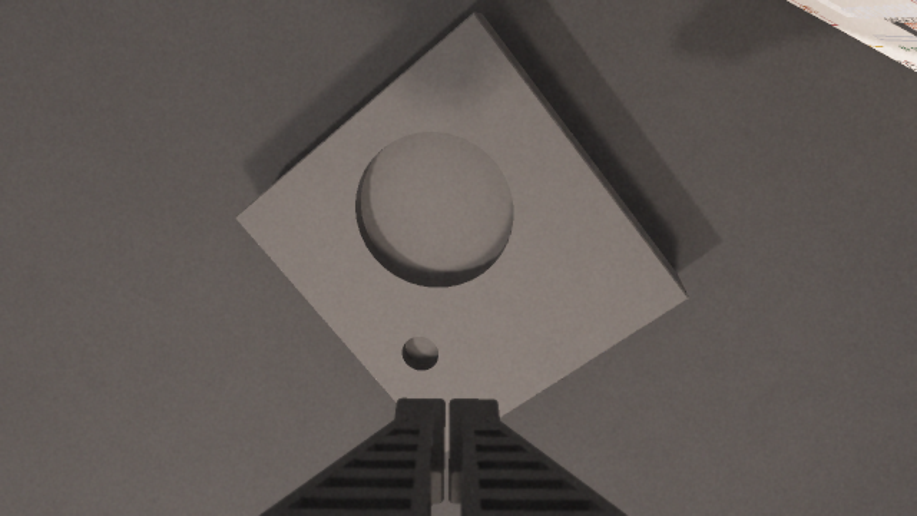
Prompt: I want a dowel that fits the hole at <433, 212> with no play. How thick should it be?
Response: 5.2 centimeters.

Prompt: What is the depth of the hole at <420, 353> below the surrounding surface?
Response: 0.6 centimeters.

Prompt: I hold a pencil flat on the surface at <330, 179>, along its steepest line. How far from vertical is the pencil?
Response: 90 degrees.

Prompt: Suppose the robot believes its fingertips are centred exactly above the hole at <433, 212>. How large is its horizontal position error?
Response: 2.6 centimeters.

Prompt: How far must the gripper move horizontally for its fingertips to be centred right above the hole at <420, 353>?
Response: 3.9 centimeters.

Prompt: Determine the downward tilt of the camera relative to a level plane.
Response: 71 degrees.

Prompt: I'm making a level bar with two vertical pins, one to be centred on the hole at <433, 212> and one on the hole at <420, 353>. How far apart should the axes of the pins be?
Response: 5.1 centimeters.

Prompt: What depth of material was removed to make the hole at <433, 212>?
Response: 0.7 centimeters.

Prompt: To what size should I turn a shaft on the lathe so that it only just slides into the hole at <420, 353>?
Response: 1.3 centimeters.

